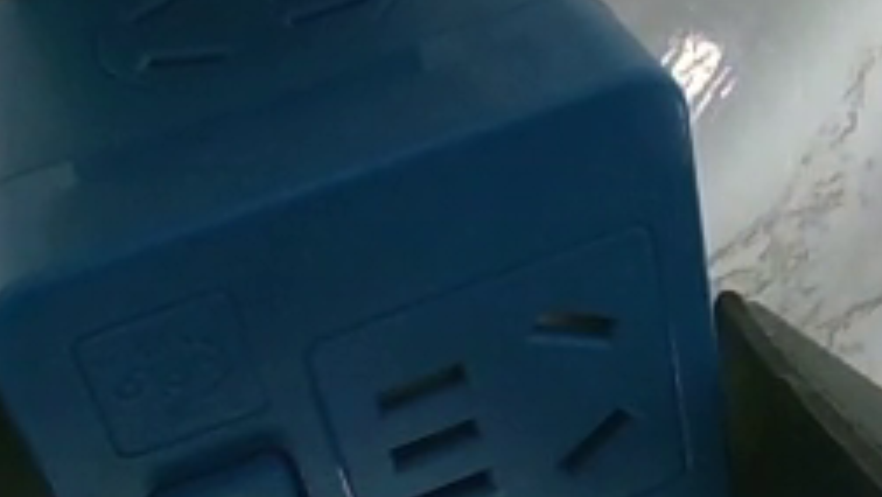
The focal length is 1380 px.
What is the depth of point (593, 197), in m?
0.111
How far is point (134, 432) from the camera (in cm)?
11.0
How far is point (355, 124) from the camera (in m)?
0.110
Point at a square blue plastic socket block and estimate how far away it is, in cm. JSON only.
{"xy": [337, 267], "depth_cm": 10.8}
